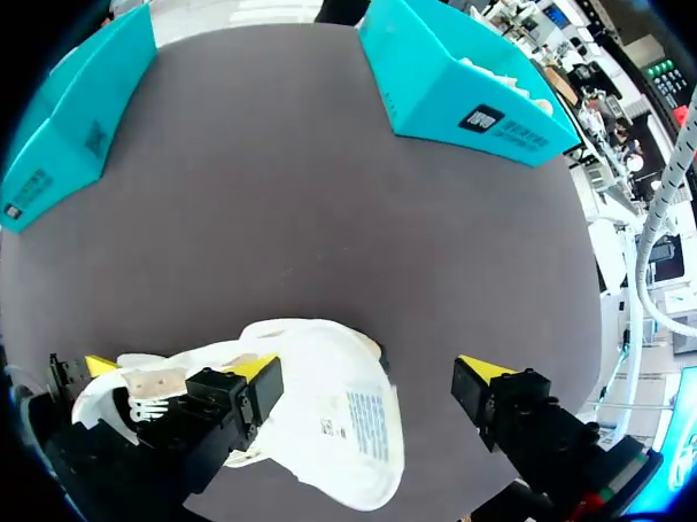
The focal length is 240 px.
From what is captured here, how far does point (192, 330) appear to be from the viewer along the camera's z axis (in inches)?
7.50

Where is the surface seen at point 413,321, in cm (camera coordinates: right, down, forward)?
(7.0, 6.6, 24.9)

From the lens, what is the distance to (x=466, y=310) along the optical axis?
26.9 cm

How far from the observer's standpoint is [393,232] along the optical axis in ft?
0.85

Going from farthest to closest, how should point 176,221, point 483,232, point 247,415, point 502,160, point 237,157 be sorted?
1. point 502,160
2. point 483,232
3. point 237,157
4. point 176,221
5. point 247,415

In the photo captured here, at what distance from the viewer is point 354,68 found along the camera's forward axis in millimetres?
295

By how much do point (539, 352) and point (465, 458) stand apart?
0.22 m

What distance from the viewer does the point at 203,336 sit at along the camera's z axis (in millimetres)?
193

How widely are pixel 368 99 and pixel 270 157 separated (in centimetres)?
16.8

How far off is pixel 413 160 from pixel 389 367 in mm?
253

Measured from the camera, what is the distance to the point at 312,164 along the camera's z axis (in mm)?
249

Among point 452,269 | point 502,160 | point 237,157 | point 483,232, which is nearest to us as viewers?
point 237,157

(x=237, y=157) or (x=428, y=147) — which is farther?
(x=428, y=147)

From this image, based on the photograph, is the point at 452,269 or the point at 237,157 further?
the point at 452,269

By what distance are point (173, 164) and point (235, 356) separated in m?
0.22

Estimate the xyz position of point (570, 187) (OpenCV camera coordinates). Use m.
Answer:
(0.618, -0.222, 0.444)

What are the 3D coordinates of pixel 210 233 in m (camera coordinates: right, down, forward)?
(-0.137, -0.028, 0.211)

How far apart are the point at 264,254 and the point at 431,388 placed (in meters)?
0.23

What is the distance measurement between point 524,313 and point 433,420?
0.22 meters

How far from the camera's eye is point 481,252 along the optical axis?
11.47 inches

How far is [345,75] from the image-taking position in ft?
0.94

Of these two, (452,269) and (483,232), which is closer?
(452,269)

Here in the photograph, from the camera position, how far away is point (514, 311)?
0.29m
